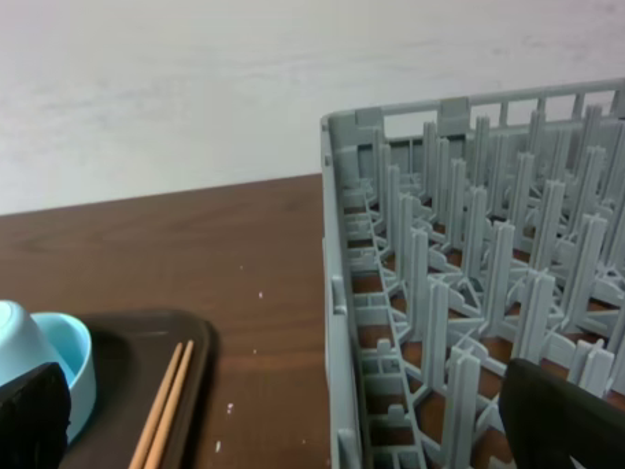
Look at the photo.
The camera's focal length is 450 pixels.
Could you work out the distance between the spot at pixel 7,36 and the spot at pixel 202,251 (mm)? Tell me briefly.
Approximately 358 millimetres.
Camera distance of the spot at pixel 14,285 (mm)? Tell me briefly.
Estimated at 448 millimetres.
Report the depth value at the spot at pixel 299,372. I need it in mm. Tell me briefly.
It's 320 millimetres away.
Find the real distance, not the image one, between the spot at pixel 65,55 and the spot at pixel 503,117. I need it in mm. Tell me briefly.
It's about 525 millimetres.
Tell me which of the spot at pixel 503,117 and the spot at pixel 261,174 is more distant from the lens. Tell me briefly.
Farther: the spot at pixel 261,174
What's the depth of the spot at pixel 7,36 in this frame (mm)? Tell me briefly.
Roughly 502 millimetres.
